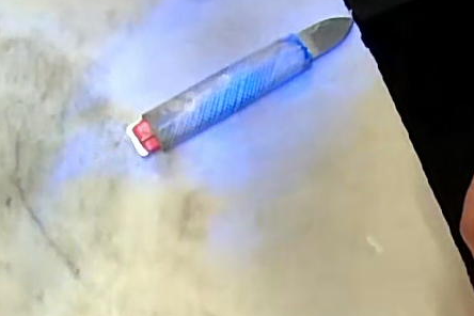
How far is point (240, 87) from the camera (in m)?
0.408
